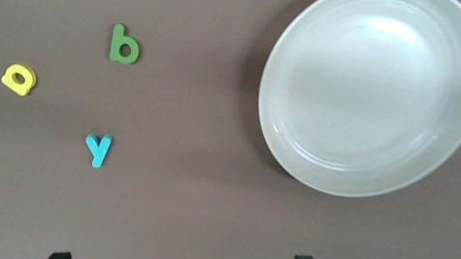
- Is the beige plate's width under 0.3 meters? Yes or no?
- Yes
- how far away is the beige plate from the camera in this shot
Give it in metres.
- 0.343 meters
